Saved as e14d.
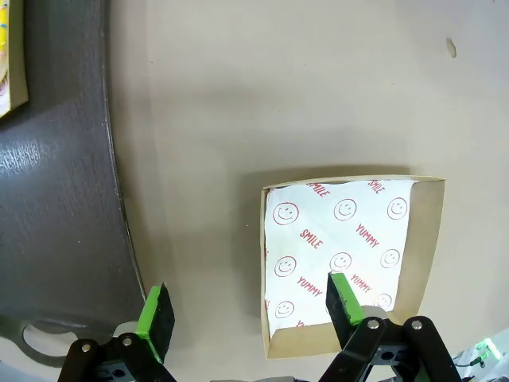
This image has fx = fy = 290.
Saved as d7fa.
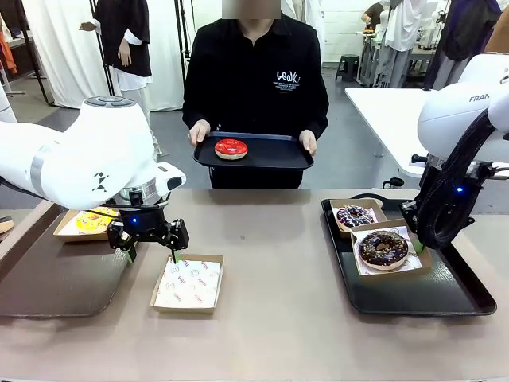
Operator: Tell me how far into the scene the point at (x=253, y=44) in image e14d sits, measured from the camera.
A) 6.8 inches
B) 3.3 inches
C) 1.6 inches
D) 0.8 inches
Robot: A) 6.8 inches
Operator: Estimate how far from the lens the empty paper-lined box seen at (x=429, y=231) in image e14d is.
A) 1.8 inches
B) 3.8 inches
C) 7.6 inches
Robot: C) 7.6 inches
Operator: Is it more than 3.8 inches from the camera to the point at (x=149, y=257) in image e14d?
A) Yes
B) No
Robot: A) Yes
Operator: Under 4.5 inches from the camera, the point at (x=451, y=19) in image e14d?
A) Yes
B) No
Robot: B) No
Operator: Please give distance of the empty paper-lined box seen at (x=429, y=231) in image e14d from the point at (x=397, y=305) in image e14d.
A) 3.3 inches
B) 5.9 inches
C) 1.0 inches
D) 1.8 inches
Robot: A) 3.3 inches
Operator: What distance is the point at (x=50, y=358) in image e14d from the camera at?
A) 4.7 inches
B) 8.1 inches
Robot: B) 8.1 inches
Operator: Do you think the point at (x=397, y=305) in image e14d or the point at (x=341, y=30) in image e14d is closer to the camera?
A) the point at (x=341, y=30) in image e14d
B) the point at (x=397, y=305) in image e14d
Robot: A) the point at (x=341, y=30) in image e14d
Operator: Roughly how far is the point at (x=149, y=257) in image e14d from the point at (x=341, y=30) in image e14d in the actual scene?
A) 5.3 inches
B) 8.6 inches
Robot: B) 8.6 inches
